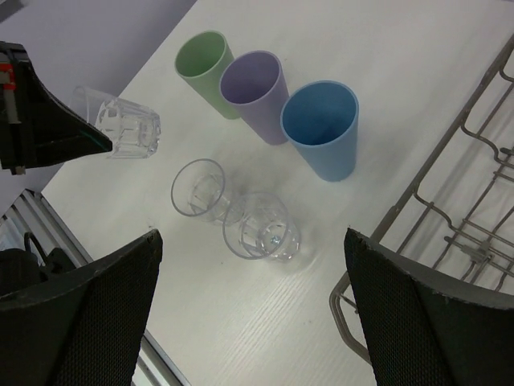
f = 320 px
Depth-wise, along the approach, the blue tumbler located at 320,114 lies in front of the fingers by 26 cm.
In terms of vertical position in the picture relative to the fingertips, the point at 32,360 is further down.
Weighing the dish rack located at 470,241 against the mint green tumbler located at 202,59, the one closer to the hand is the dish rack.
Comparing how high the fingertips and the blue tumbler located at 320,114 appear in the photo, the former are lower.
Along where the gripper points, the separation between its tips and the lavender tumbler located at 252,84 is 34 cm.
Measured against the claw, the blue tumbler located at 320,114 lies right.
